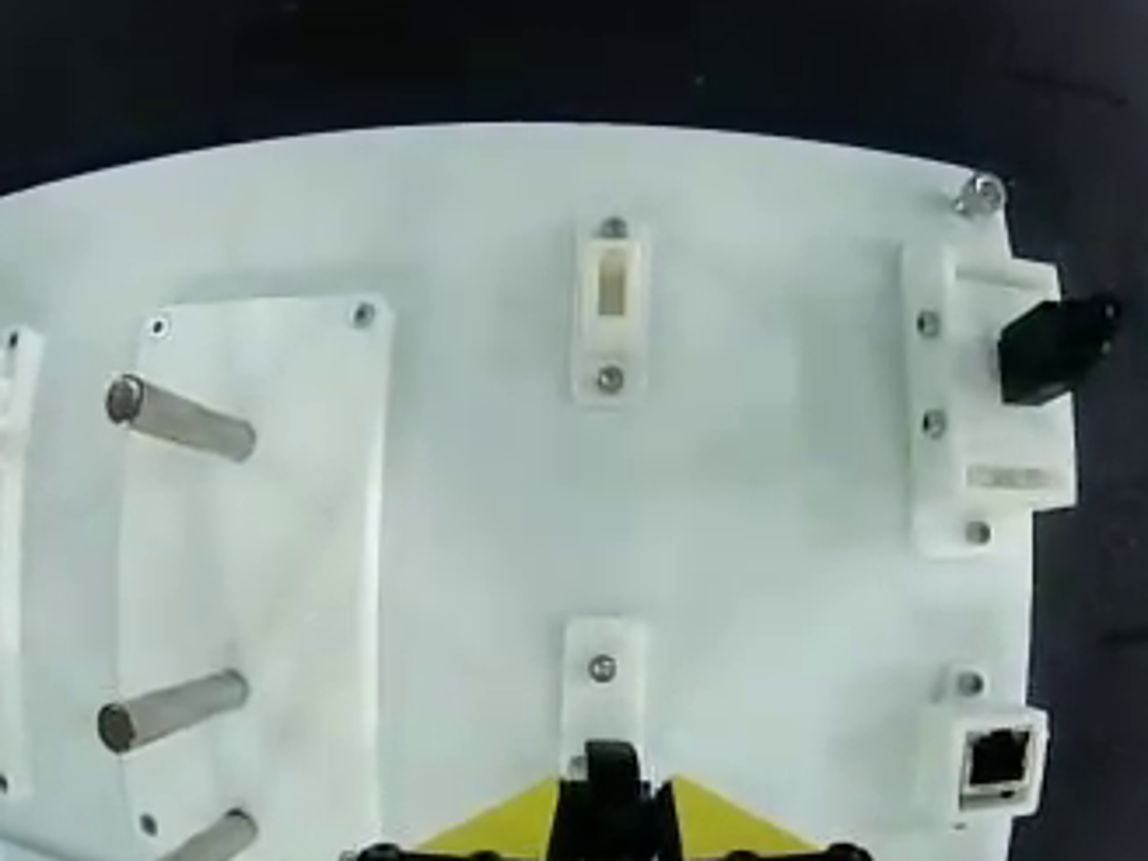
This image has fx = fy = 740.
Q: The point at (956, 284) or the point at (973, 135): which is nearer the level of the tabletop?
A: The point at (973, 135).
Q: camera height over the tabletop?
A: Around 6.0 in.
